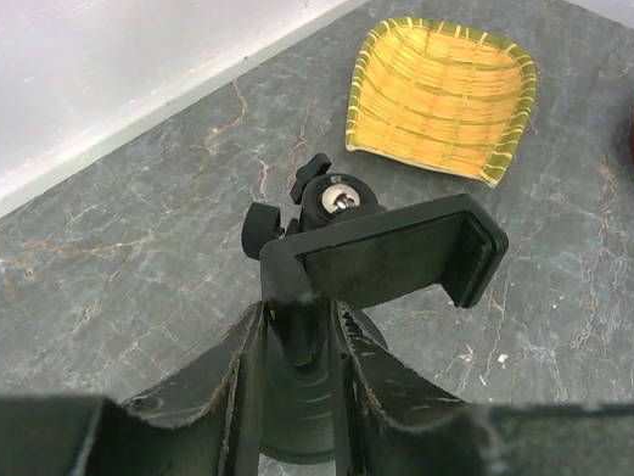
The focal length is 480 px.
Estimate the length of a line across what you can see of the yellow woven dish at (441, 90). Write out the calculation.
True size: about 15.8 cm
Edge pixels: (354, 75), (527, 118)
Size in the image = sqrt((527 - 354)^2 + (118 - 75)^2) = 178 px
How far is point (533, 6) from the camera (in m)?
0.595
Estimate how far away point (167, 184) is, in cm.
39.8
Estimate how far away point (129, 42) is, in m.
0.410
